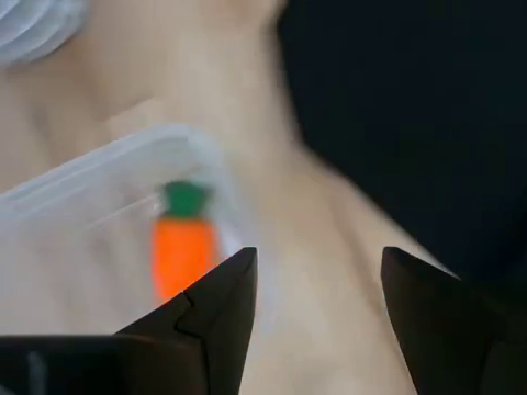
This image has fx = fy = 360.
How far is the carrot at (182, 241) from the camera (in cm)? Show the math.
Physical size ~ 3.9 cm
Endpoints: (154, 241), (214, 241)
Size in pixels = 214 - 154 = 60 px
Depth = focal length * physical size / size in pixels = 360 * 3.9 / 60 = 23.4 cm
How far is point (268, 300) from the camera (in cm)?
26.7
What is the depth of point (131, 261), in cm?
26.6
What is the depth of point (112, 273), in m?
0.266
